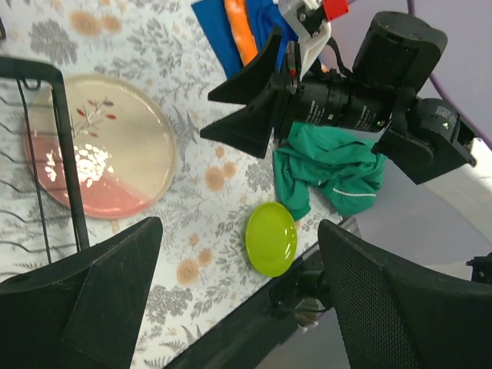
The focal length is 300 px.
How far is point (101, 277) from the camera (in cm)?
8.7
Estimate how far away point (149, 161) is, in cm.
47.2
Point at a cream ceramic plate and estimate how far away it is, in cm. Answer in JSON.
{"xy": [124, 136], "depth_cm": 45.2}
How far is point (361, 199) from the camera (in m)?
0.738
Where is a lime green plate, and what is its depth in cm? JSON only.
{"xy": [270, 231], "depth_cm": 62.9}
